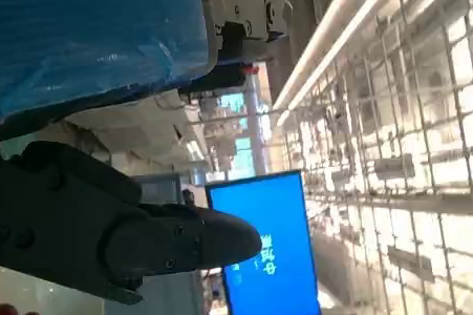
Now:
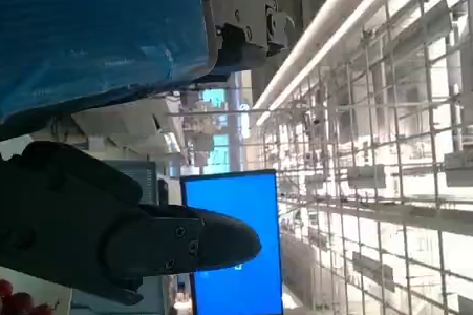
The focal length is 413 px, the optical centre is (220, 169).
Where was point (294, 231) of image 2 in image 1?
[325, 229]
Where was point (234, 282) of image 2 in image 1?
[268, 286]
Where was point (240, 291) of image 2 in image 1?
[275, 295]
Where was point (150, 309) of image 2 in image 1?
out of view
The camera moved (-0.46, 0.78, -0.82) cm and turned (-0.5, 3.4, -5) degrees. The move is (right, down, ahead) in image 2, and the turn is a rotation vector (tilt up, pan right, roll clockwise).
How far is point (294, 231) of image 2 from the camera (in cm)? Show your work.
Same point in image 1: (325, 229)
Lens distortion: small
With the camera's turn undone = (325, 229) rotated by (0.5, -3.4, 5) degrees = (294, 232)
Disparity in y = 232 - 231 = 1 px, too small to triangulate
Depth ≈ 625.7 cm
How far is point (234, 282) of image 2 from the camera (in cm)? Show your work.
Same point in image 1: (268, 286)
Lens distortion: small
With the camera's turn undone = (268, 286) rotated by (0.5, -3.4, 5) degrees = (233, 284)
Disparity in y = 284 - 282 = 2 px, too small to triangulate
Depth ≈ 150.6 cm
